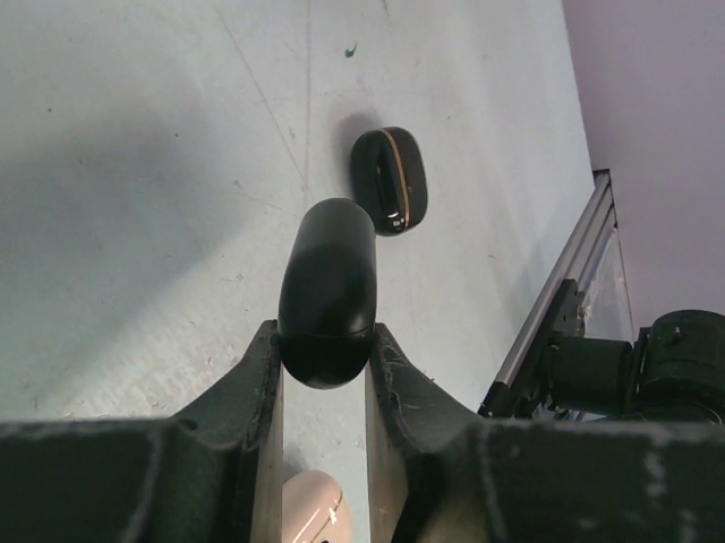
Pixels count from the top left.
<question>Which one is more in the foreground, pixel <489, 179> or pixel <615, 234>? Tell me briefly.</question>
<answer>Looks like pixel <489, 179>.</answer>
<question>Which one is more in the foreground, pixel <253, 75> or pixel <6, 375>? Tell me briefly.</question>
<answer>Looks like pixel <6, 375>.</answer>
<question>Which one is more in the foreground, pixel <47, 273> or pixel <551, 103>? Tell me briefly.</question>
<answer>Looks like pixel <47, 273>.</answer>
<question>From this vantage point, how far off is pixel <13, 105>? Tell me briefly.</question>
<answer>It's roughly 5.2 inches from the lens.</answer>
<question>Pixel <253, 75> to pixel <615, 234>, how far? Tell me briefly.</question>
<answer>About 23.0 inches apart.</answer>
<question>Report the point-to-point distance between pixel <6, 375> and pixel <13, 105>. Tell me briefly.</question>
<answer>3.0 inches or so.</answer>
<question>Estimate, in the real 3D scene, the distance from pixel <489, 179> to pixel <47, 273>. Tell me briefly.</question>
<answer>About 12.1 inches.</answer>
